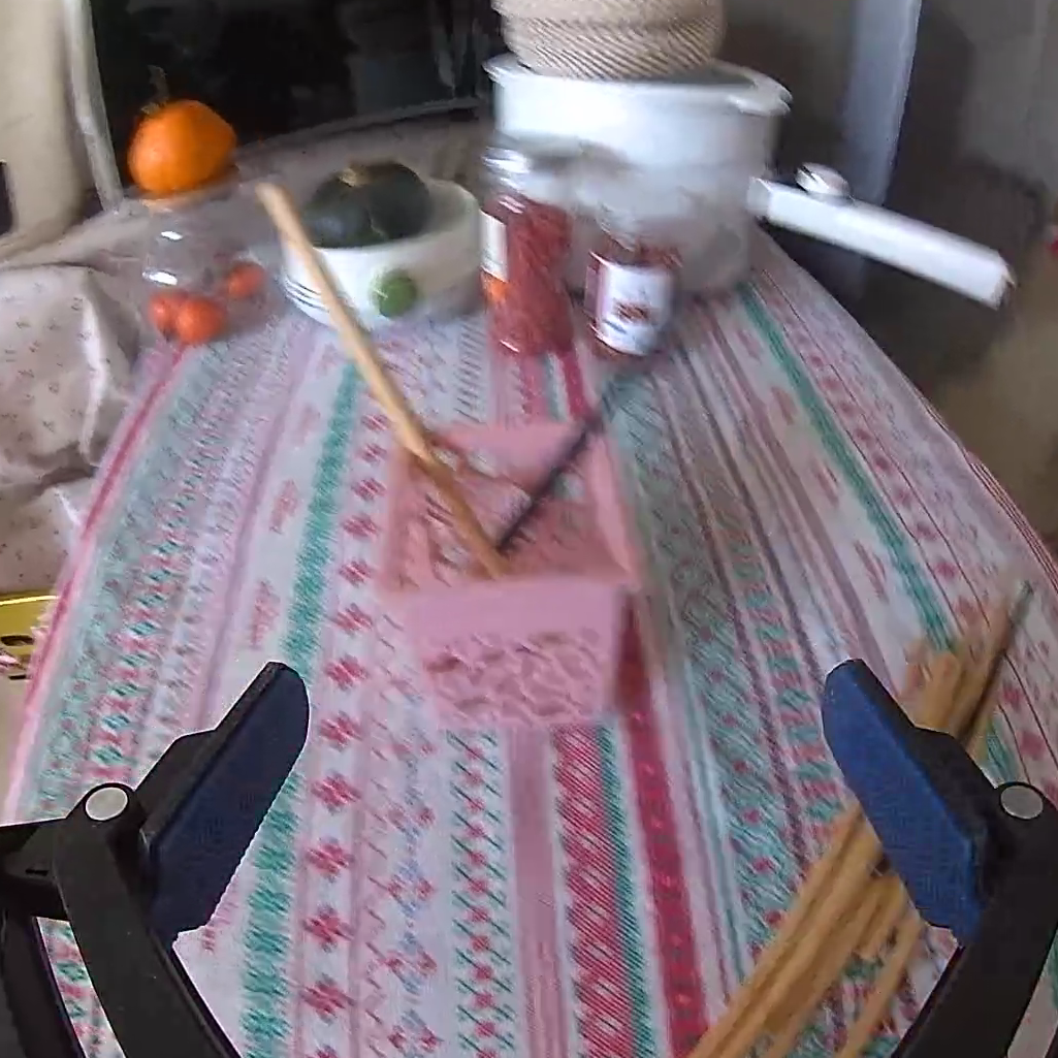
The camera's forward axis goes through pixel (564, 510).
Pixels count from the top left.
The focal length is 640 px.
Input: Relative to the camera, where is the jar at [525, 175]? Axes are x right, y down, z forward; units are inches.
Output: (-1.0, -7.5, 13.7)
